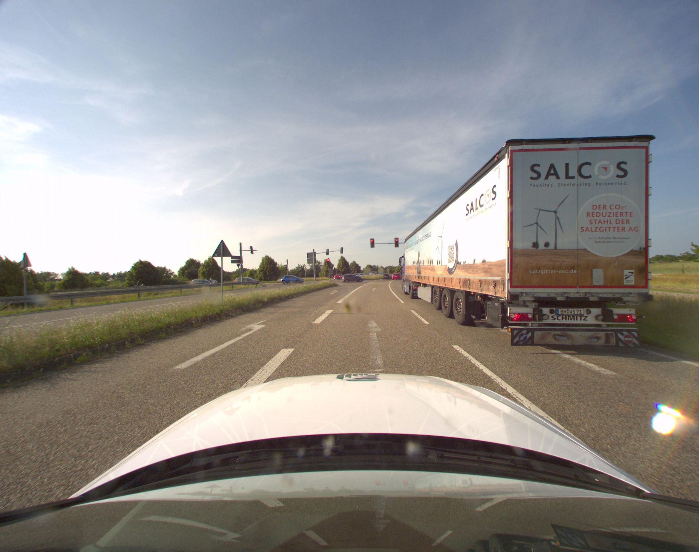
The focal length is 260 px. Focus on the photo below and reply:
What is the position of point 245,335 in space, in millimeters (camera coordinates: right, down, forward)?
(-2752, 1537, 6627)

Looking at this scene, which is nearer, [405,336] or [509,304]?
[509,304]

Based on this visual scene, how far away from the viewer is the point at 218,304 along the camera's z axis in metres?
10.5

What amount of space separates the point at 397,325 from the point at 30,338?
7691 millimetres

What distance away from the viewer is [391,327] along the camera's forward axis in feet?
24.2

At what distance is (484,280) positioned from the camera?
19.4 feet

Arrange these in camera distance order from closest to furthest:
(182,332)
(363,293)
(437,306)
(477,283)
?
(477,283) < (182,332) < (437,306) < (363,293)

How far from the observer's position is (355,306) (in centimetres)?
1243

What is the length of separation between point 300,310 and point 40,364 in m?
7.61

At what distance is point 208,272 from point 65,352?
71967 millimetres

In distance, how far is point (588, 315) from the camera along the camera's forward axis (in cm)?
499

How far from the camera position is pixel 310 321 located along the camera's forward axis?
8.63 m

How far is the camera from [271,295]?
14925 millimetres

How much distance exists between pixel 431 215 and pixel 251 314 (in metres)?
8.28

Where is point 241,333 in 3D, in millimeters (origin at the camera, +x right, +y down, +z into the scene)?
(-3026, 1545, 6992)

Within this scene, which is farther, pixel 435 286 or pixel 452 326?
pixel 435 286

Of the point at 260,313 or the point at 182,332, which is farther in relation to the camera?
the point at 260,313

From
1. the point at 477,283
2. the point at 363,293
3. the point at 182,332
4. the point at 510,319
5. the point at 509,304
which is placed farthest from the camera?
the point at 363,293

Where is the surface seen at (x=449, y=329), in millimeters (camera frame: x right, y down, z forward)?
(2573, 1476, 7058)

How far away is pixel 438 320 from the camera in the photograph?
8.40m

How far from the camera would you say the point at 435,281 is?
10152 millimetres

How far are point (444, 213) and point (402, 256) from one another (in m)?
11.9

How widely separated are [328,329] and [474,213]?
4820 millimetres
